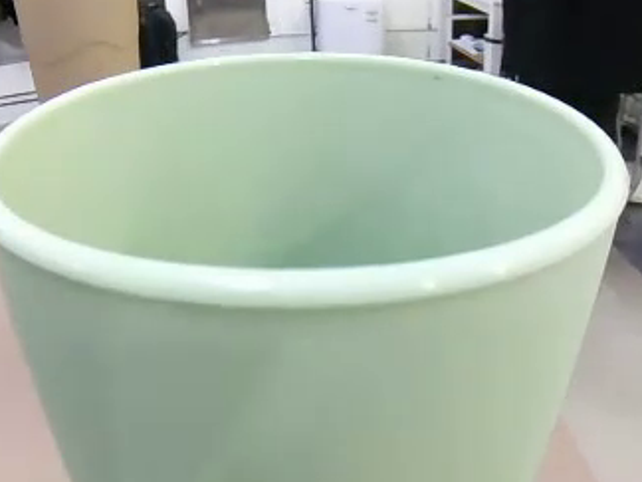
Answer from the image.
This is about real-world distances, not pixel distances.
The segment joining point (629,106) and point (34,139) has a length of 271.0 cm.
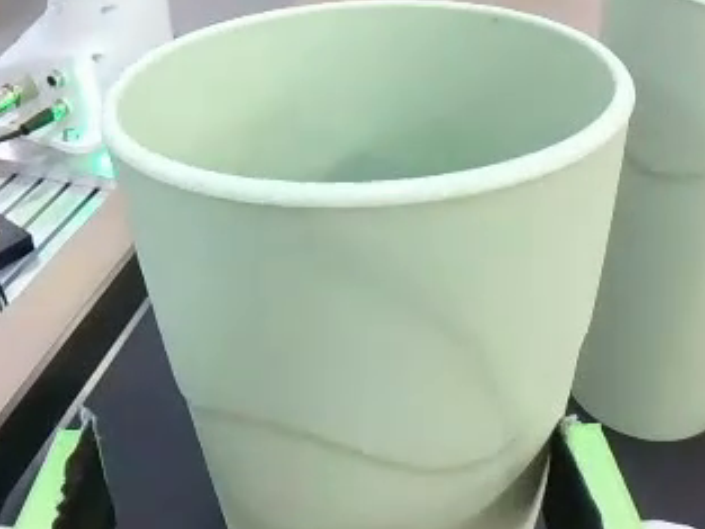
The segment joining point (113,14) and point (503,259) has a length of 65.3 cm.
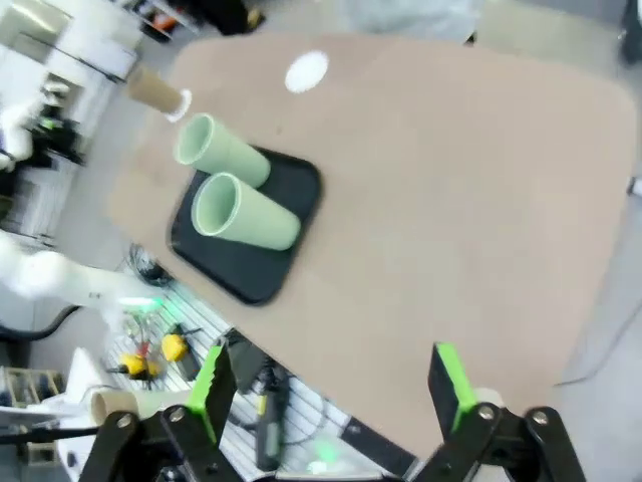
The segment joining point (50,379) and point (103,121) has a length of 274.9 cm.
